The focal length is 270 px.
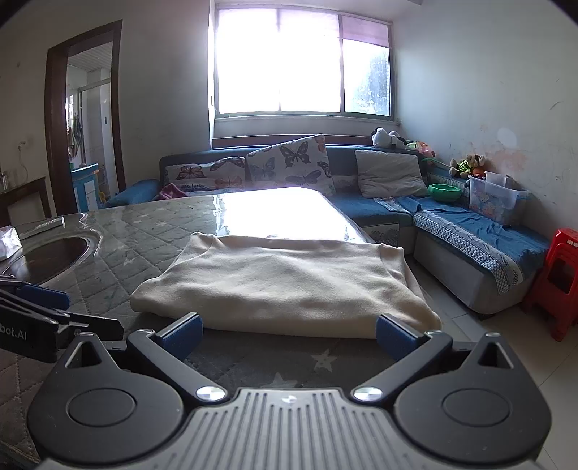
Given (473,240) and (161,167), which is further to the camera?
(161,167)

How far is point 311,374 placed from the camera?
172mm

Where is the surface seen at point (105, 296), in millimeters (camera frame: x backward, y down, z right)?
(-256, 56, -218)

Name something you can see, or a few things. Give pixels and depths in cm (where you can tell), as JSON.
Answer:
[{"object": "blue sofa", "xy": [470, 231], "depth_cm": 122.4}, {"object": "clear bin", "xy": [495, 199]}]

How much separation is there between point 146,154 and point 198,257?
2.03m

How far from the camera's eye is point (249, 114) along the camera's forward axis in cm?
245.3

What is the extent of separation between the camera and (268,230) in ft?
1.44

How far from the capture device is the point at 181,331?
0.10 metres

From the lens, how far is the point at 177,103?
1.74 m

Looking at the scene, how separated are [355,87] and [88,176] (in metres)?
3.35

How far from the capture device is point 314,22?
6.970 feet

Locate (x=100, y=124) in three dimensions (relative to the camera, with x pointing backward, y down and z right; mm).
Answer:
(-2995, -1908, -2915)

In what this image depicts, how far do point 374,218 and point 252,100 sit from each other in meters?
1.88

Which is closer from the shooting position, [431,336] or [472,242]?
[431,336]

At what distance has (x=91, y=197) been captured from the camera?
2.68m

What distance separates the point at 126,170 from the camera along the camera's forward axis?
1.84 metres

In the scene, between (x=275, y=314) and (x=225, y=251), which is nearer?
(x=275, y=314)

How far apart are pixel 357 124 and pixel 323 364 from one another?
2943 millimetres
